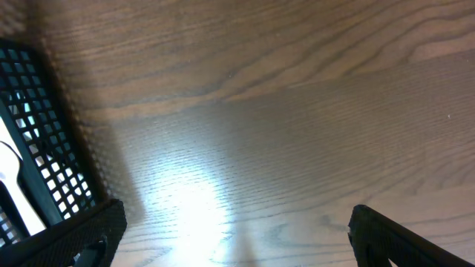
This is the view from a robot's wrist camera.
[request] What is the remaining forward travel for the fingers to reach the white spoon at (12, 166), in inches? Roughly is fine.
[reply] 6
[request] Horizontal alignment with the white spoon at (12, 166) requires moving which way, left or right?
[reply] left
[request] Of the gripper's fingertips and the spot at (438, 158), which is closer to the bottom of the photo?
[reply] the gripper's fingertips
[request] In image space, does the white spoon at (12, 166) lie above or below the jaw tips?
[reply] above
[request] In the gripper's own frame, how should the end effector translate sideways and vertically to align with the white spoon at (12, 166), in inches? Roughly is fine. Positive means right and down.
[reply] [-10, 3]
